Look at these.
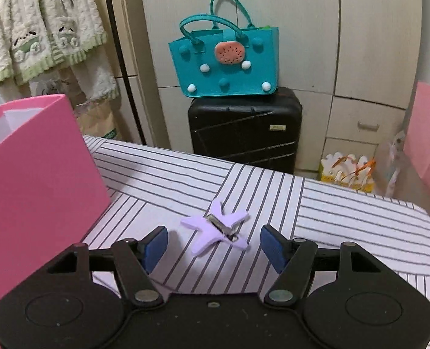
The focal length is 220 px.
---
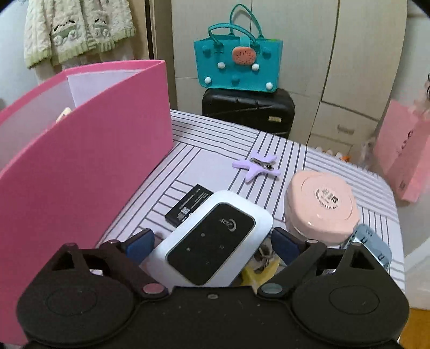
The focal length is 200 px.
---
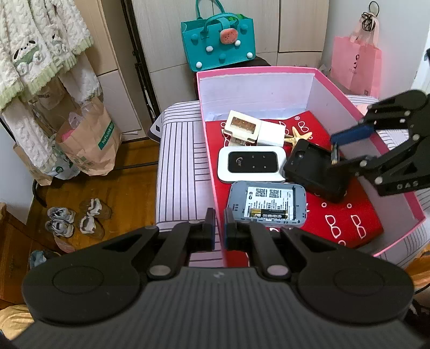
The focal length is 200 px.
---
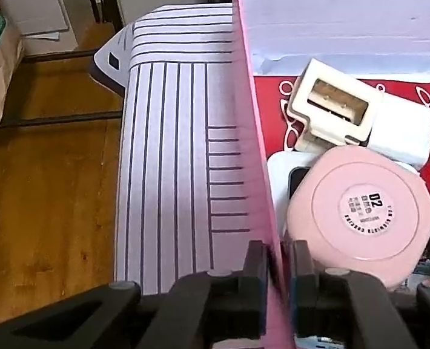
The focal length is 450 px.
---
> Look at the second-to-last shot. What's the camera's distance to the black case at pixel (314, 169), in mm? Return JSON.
{"result_mm": 241}
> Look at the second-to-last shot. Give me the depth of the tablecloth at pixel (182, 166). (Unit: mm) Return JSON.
{"result_mm": 301}
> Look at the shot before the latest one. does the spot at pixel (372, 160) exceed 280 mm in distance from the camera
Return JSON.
{"result": false}
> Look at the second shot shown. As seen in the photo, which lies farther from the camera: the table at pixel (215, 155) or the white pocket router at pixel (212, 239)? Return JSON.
{"result": "table"}
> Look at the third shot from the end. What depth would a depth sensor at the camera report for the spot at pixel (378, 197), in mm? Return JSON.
{"result_mm": 201}
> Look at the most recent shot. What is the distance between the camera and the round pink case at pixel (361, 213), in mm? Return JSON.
{"result_mm": 215}
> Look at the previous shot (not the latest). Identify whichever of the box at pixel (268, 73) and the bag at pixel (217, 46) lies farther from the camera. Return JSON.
{"result": "bag"}
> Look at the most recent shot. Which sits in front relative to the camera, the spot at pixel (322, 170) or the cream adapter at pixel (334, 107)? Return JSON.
{"result": "spot at pixel (322, 170)"}
